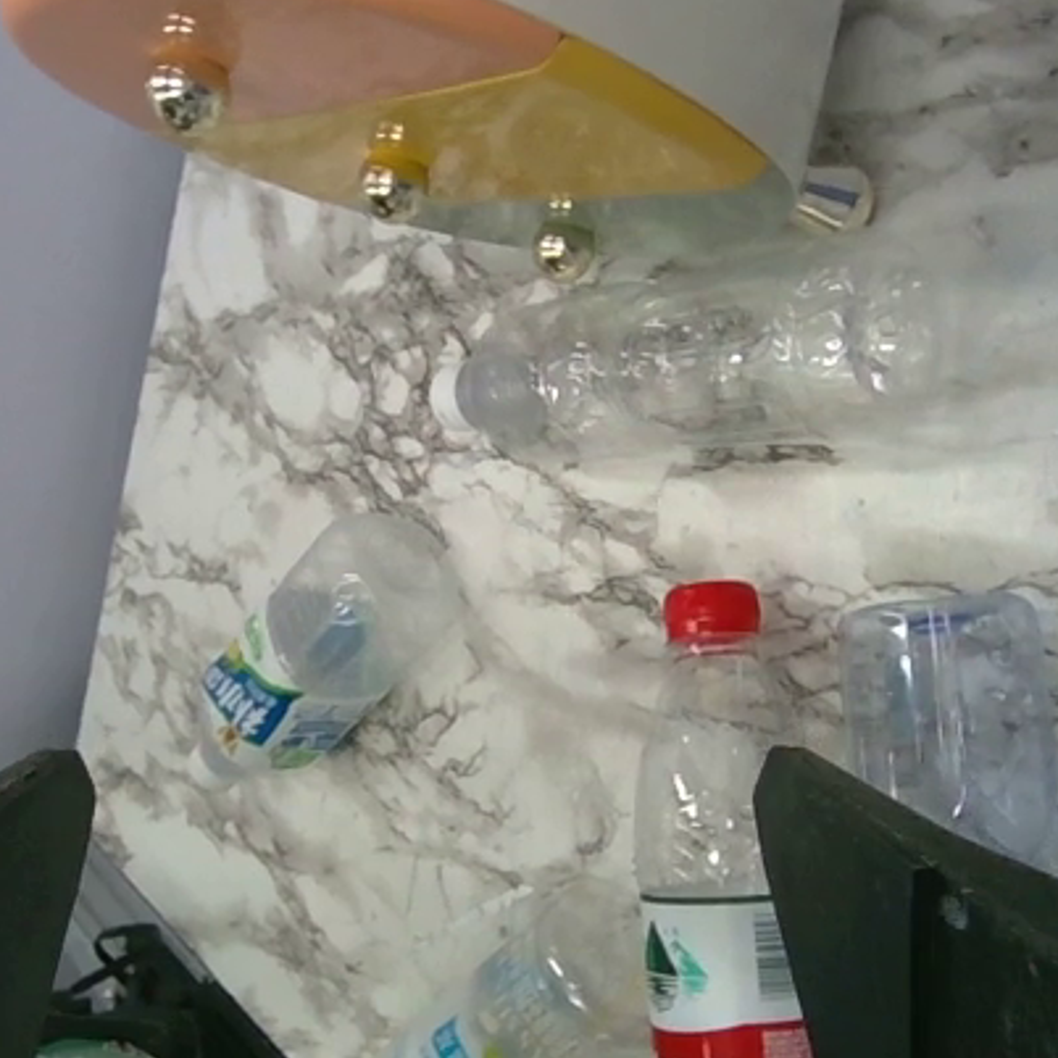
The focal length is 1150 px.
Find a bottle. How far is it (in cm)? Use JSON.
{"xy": [364, 604], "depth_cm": 50.2}
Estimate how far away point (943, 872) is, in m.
0.097
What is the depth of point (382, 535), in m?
0.518
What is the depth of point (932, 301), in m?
0.361
